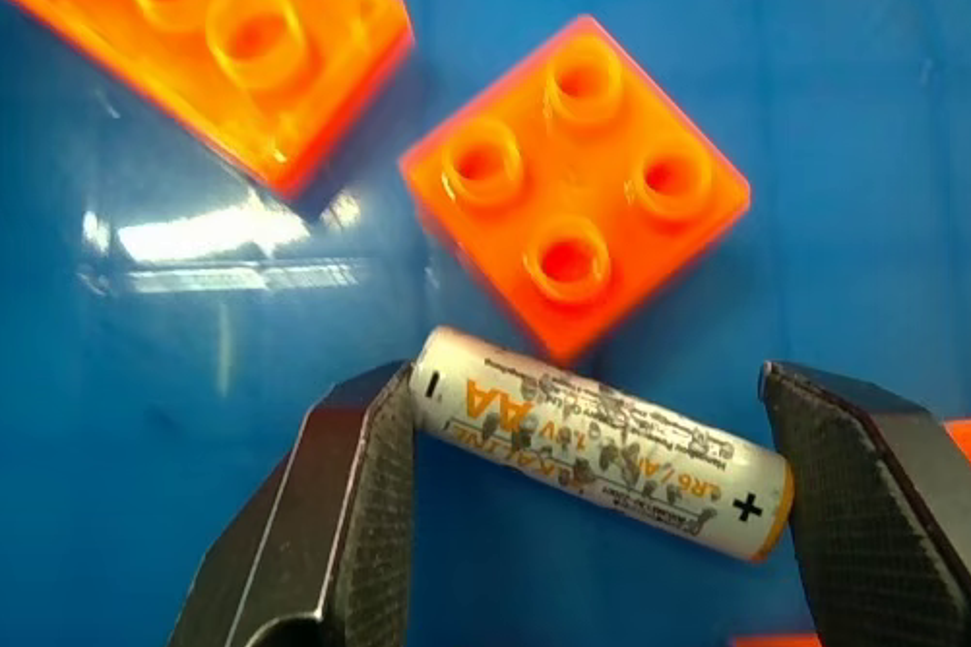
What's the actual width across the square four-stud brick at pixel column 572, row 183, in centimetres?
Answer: 3.3 cm
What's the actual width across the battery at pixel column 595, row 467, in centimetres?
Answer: 1.4 cm
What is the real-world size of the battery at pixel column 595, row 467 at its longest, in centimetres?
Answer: 5.0 cm
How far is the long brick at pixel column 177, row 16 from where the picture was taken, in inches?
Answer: 3.9 in
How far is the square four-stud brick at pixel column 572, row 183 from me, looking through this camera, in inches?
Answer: 3.8 in
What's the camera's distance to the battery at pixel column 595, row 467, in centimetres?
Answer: 9.5 cm
